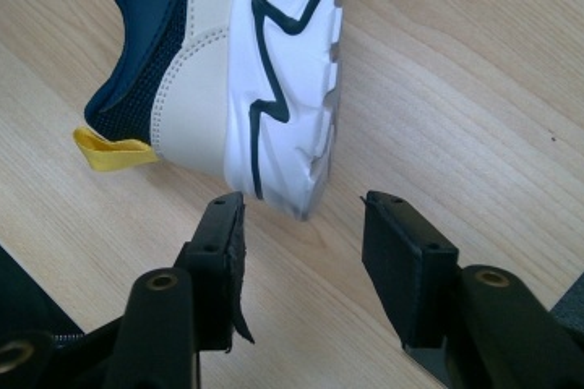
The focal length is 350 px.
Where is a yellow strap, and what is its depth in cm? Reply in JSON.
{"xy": [112, 156], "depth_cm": 15.1}
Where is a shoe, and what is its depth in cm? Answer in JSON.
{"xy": [216, 93], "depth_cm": 12.2}
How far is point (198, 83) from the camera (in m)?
0.12
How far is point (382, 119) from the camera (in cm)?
18.6
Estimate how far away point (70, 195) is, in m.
0.19
